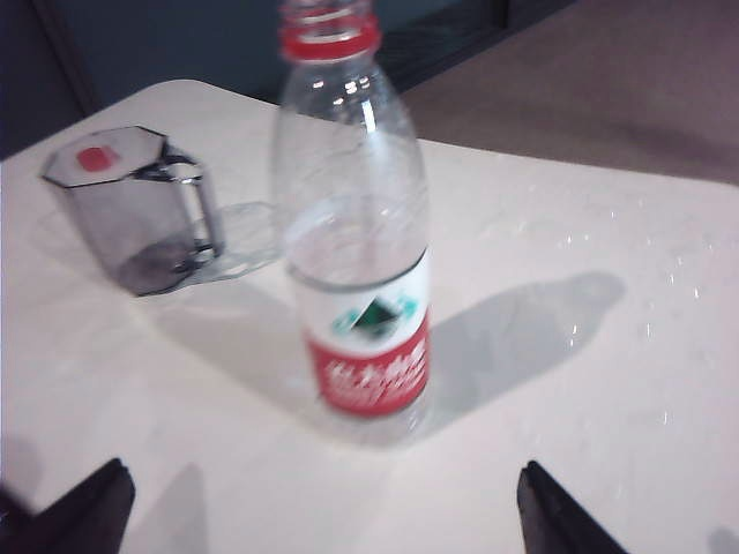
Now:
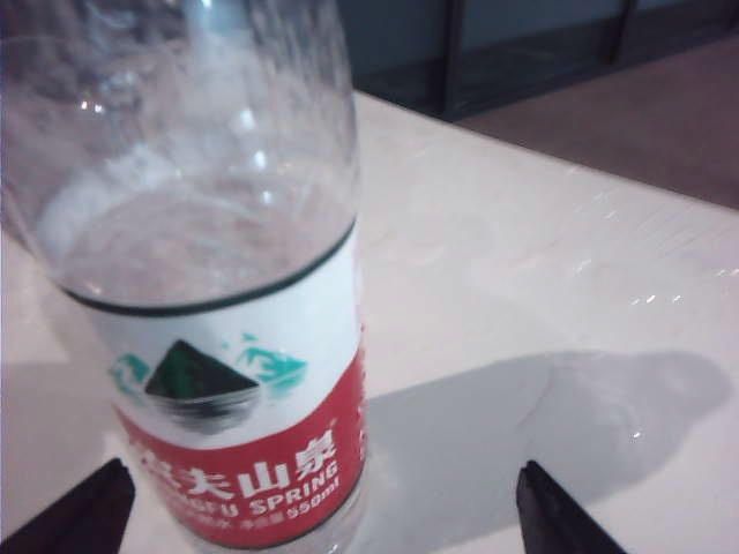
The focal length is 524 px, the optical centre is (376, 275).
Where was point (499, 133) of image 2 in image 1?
[416, 109]
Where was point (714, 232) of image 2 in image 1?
[603, 188]
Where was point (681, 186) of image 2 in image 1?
[581, 134]
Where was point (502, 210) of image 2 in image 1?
[459, 195]
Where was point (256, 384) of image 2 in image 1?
[399, 317]
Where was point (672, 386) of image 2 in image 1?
[590, 293]
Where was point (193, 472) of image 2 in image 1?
[366, 370]
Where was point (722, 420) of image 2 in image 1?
[621, 308]
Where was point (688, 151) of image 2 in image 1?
[583, 101]
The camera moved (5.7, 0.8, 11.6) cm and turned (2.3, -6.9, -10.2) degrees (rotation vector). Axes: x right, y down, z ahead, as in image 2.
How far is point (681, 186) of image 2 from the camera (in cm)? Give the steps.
Match in image 1: (581, 134)
Lens distortion: small
With the camera's turn undone = (581, 134) rotated by (-2.3, 6.9, 10.2) degrees = (677, 195)
Disparity in y = 195 - 186 = 9 px, too small to triangulate
Estimated depth ≈ 161.5 cm
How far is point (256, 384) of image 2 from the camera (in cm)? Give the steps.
Match in image 1: (399, 317)
Lens distortion: small
With the camera's turn undone = (399, 317) rotated by (-2.3, 6.9, 10.2) degrees = (453, 348)
Disparity in x = 453 - 256 = 197 px
Pixels from centre = 453 - 376 = 77 px
Depth = (focal length * move right - pixels from centre * move ahead) / disparity = (524 * 5.7 - 77 * 11.6) / 197 = (2986.8 - 893.2) / 197 = 2093.6 / 197 = 10.6 cm
